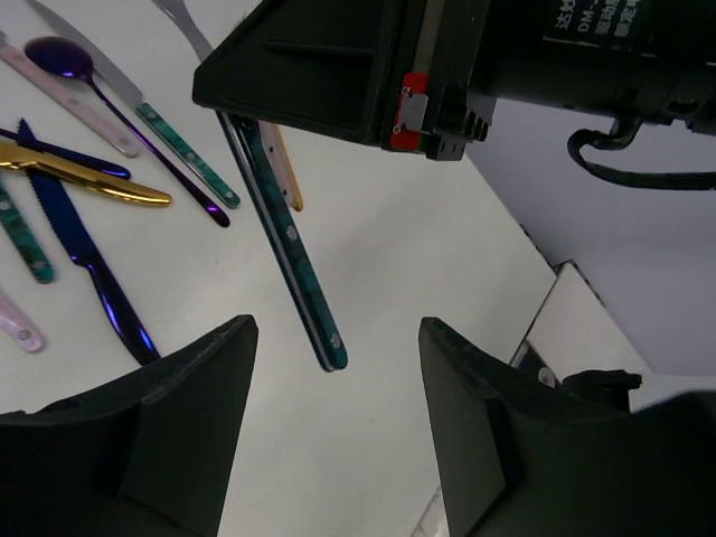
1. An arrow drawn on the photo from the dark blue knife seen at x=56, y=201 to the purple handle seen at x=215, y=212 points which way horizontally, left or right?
right
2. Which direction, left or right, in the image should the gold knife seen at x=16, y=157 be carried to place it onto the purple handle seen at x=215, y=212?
right
